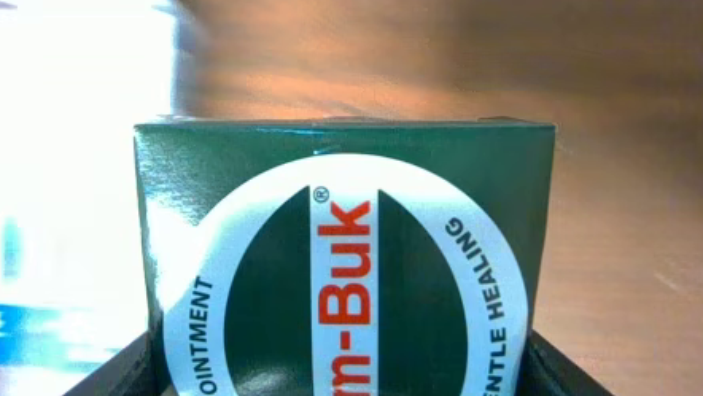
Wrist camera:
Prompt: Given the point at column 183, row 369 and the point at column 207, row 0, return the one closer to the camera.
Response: The point at column 183, row 369.

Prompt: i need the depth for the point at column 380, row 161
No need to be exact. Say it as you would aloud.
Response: Seven centimetres.

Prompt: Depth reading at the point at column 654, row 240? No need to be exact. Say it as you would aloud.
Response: Twenty-two centimetres.

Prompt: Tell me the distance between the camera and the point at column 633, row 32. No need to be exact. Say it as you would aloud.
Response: Twenty-three centimetres.

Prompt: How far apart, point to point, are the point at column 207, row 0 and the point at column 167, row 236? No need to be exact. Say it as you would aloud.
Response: Twenty-three centimetres.

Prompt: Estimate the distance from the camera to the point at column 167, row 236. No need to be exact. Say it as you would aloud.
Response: Seven centimetres.

